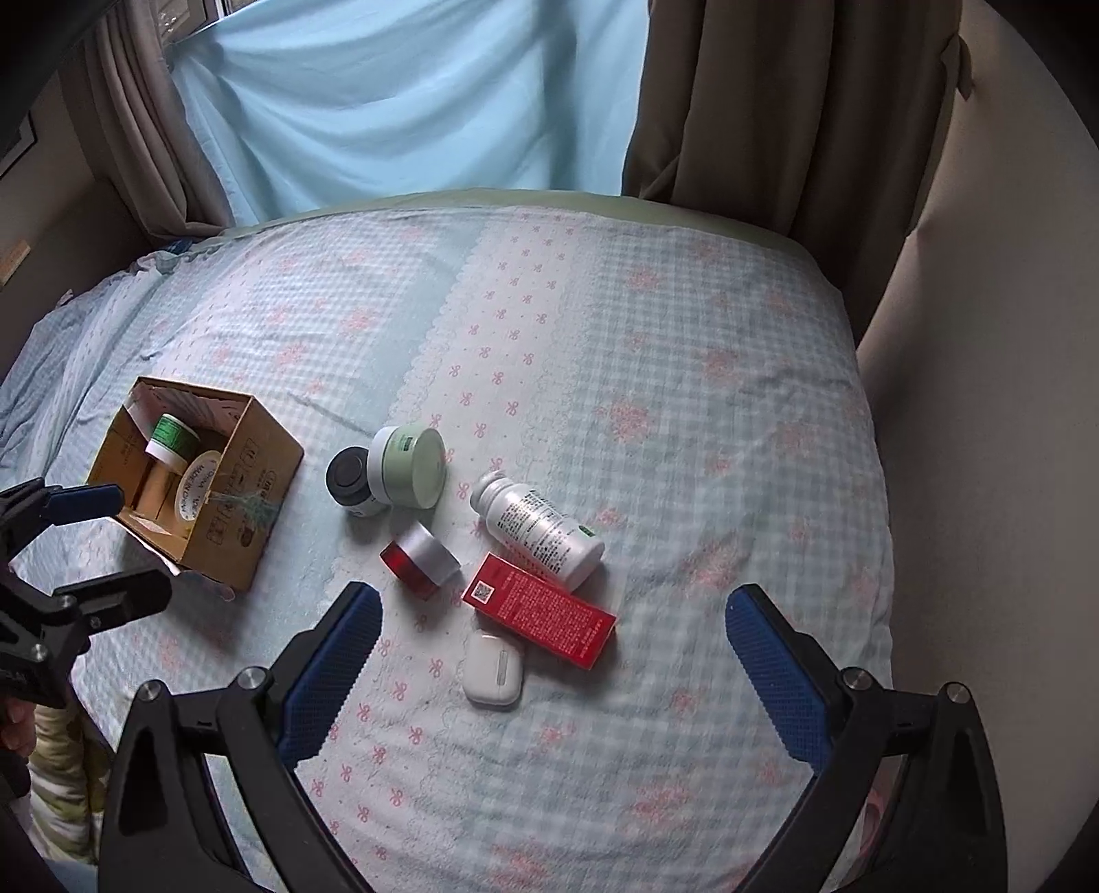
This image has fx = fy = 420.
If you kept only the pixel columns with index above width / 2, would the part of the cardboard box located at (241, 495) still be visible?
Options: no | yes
no

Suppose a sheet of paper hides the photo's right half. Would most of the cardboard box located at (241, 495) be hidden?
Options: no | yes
no

